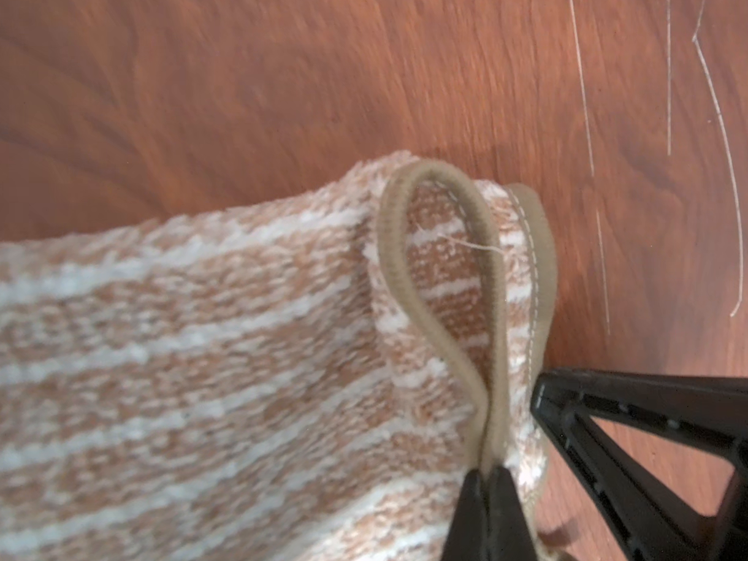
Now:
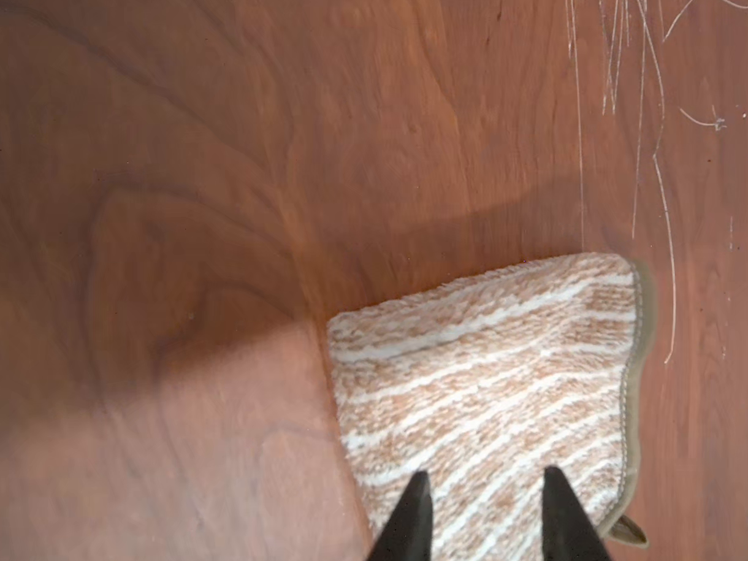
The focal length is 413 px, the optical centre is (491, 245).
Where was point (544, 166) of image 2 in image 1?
[521, 63]
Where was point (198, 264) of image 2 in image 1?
[37, 222]
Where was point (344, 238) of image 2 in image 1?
[236, 177]
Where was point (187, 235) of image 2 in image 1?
[13, 185]
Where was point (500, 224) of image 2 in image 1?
[463, 145]
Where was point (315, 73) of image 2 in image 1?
out of view
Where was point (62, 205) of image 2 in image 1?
out of view
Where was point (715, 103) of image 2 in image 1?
out of view
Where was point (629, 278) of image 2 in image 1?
moved
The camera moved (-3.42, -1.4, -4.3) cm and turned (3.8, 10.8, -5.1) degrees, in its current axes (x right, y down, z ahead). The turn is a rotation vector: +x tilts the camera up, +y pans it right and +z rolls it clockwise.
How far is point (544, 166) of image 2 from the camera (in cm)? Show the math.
Same point in image 1: (521, 63)
Lens distortion: small, but non-square pixels can throw off triangulation
Depth ≈ 17.9 cm
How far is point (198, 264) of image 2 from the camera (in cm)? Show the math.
Same point in image 1: (37, 222)
Lens distortion: small
Corrected for the turn = (37, 222) rotated by (-3.8, -10.8, 5.1) degrees = (-175, 191)
Parallax in x = -175 - 198 = -373 px
Pixels from centre = -175 - 491 = -666 px
Depth = (focal length · move right - pixels from centre · move ahead) / parallax = (413 · (-3.42) - (-666) · (-4.3)) / (-373) = (-1412.46 - 2863.8) / (-373) = -4276.26 / (-373) = 11.5 cm
